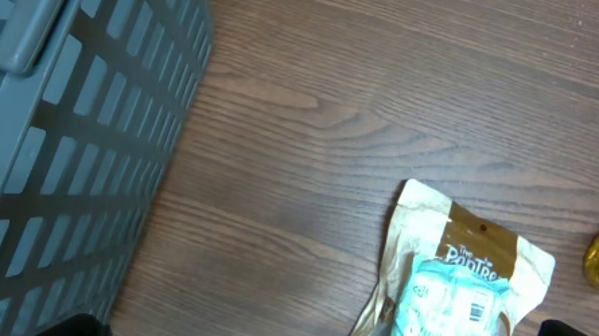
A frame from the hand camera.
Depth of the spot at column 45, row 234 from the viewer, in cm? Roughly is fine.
~21 centimeters

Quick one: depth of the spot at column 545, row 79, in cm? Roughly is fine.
~40 centimeters

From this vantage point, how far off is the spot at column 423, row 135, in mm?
~398 millimeters

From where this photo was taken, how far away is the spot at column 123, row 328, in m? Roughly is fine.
~0.39 meters

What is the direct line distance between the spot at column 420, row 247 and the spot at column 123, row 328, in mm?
~270 millimeters

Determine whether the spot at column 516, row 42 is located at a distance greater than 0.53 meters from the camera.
No

